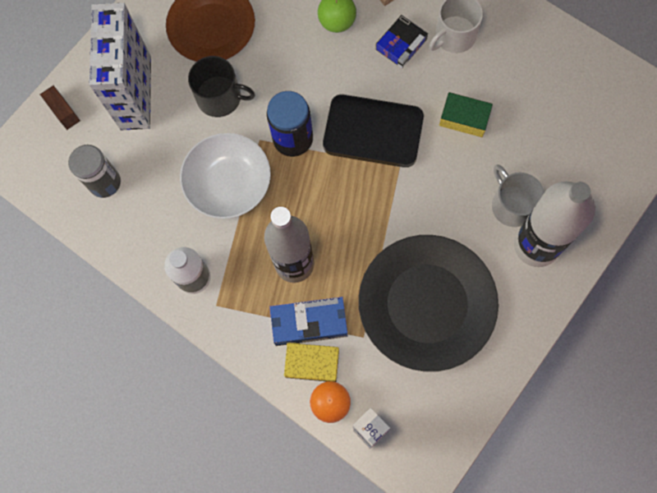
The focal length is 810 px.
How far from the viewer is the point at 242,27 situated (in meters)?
1.677

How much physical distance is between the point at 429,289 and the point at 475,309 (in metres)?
0.094

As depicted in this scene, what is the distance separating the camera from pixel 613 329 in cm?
222.1

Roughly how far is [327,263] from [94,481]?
1053mm

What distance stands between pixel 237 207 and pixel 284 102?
22.7cm

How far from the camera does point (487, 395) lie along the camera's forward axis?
147.4 centimetres

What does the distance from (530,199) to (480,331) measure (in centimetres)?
28.1

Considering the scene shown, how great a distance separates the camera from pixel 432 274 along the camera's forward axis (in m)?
1.532

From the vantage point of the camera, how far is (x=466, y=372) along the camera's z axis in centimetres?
148.6

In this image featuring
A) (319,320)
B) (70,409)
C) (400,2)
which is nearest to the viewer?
(319,320)

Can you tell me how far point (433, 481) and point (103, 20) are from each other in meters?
1.018

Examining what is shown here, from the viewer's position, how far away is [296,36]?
1679mm

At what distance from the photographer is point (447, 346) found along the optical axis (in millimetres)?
1491

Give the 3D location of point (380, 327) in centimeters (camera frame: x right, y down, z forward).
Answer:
(9.6, 15.0, 150.1)

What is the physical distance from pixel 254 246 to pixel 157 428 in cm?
85.9

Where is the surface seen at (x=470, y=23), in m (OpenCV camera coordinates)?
(0.293, -0.458, 1.669)

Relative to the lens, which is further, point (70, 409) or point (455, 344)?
point (70, 409)

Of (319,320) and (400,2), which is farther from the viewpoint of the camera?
(400,2)

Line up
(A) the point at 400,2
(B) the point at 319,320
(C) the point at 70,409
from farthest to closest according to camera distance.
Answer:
(C) the point at 70,409 > (A) the point at 400,2 > (B) the point at 319,320

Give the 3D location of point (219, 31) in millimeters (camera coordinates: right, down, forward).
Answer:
(-226, -445, 1683)

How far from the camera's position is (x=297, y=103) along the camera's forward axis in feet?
4.875

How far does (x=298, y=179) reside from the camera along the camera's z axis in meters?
1.595

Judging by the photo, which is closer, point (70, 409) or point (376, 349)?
point (376, 349)
